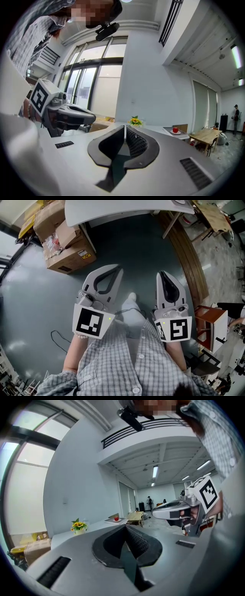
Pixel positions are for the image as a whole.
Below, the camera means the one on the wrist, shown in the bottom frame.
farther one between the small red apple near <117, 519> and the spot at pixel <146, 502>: The spot at pixel <146, 502>
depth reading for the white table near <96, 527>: 0.87 m
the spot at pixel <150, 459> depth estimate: 1.95 m
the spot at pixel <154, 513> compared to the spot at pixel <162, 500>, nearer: The spot at pixel <154, 513>
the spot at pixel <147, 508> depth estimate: 5.31 m
